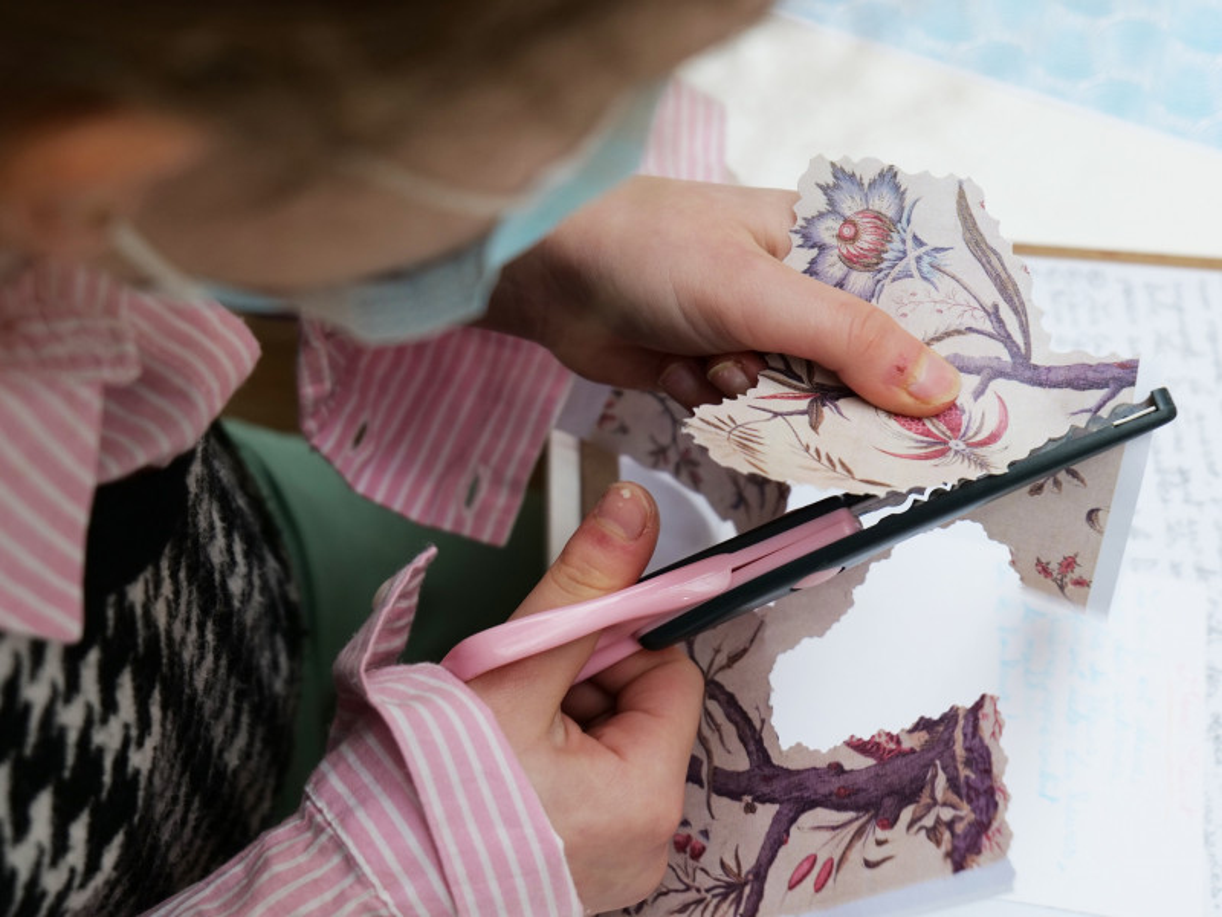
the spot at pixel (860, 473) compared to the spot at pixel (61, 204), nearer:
the spot at pixel (61, 204)
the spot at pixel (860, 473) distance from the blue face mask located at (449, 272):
16.7 centimetres
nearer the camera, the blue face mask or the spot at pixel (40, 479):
the blue face mask
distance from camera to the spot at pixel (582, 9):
27.6 centimetres
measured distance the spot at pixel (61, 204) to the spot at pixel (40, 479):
11.2 centimetres
